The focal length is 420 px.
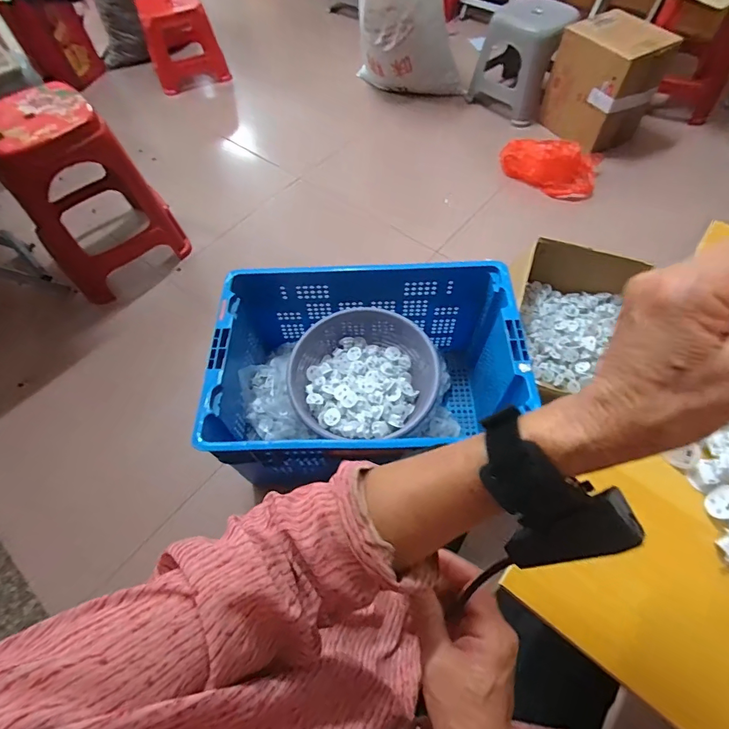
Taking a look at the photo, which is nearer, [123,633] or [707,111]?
[123,633]

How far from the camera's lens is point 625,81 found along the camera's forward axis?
4.383ft

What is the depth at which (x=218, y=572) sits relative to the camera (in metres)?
0.24

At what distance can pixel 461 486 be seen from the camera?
9.48 inches

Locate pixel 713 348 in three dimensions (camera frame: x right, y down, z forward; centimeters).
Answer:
(15.0, -0.7, 18.2)

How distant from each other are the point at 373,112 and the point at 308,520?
1868mm

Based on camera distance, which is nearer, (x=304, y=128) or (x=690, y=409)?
(x=690, y=409)

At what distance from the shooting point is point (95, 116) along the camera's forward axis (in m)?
1.00

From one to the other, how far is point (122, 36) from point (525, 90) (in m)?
1.75

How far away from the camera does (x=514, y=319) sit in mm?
800

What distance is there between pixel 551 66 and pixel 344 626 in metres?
1.83

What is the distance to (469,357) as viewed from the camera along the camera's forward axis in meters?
1.06

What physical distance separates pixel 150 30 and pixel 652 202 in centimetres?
191.4

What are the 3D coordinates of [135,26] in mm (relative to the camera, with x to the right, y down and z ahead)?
(-1019, -1503, 1886)

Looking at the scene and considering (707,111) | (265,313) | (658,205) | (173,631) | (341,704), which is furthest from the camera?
(707,111)

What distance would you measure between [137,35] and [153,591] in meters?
2.52

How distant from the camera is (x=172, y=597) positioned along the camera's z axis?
0.23 m

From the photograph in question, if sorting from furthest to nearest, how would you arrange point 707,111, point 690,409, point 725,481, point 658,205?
point 707,111, point 658,205, point 725,481, point 690,409

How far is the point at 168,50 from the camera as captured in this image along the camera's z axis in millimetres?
1712

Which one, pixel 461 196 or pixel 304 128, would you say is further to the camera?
pixel 304 128

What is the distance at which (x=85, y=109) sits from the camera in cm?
98.2

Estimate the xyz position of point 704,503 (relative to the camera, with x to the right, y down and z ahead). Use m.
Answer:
(0.319, 0.130, 0.399)

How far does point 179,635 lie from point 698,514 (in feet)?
1.46
